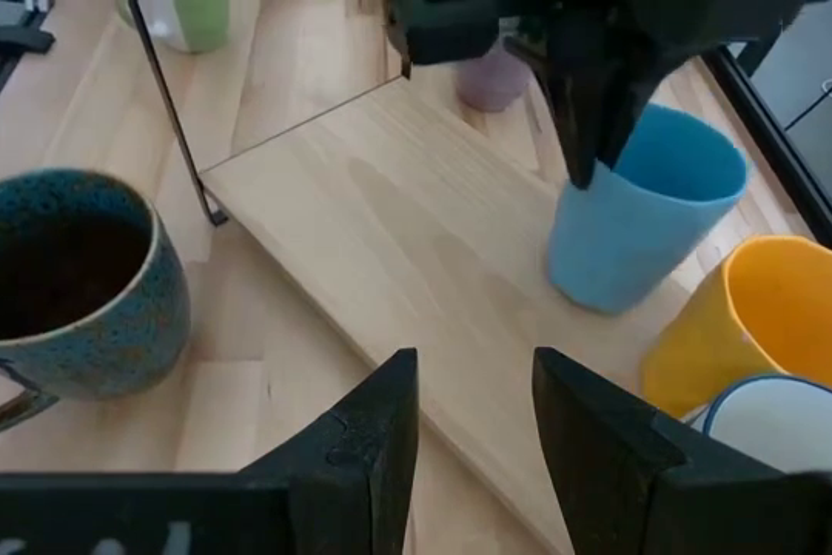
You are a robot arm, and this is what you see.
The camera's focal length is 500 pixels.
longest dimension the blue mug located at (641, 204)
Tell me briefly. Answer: 0.126 m or so.
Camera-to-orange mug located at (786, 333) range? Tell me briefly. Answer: It's 0.268 m away.
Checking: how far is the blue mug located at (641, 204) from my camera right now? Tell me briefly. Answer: Somewhere near 0.245 m.
